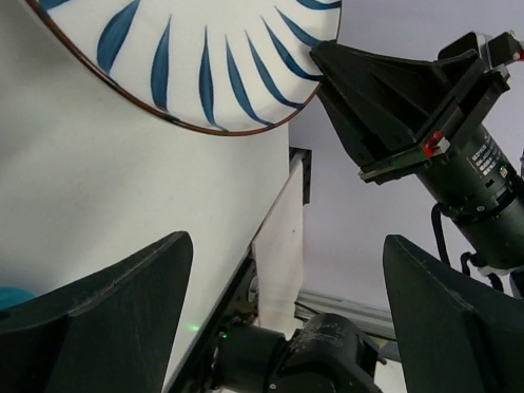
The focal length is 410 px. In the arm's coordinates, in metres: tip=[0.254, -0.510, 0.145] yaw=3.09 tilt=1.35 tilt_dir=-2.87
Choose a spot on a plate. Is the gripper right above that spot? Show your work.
Plate: at (199, 25)
Going straight down, the gripper lands at: (35, 199)
Offset right in the image ~ 0.074 m
Offset up in the image ~ 0.057 m
Image right, in the arm's axes = (cos(yaw), sin(yaw)) = (cos(3.09), sin(3.09)) = (-0.999, 0.052)
Image up, in the arm's axes = (-sin(yaw), cos(yaw)) = (-0.052, -0.999)
Move = offset right * image right + offset up * image up = 0.074 * (-0.999, 0.052) + 0.057 * (-0.052, -0.999) = (-0.077, -0.053) m
Goal = tip + move = (0.254, -0.510) + (-0.077, -0.053) = (0.177, -0.563) m
Distance to move = sqrt((-0.077)**2 + (-0.053)**2) = 0.093 m
Lined up (within 0.02 m)? 0.093 >= 0.02, so no
